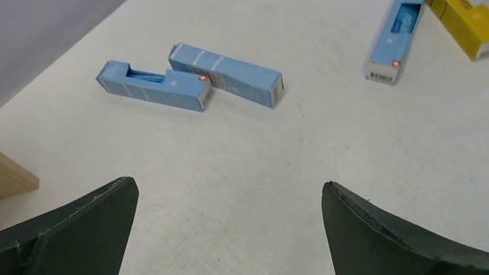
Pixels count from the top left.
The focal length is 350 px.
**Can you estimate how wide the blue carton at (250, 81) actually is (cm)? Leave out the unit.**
4.2

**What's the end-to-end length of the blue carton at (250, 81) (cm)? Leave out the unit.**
16.4

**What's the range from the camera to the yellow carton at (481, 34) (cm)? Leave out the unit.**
41.6

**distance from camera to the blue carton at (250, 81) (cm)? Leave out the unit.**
43.1

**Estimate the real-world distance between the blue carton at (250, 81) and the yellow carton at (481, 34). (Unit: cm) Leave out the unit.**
28.6

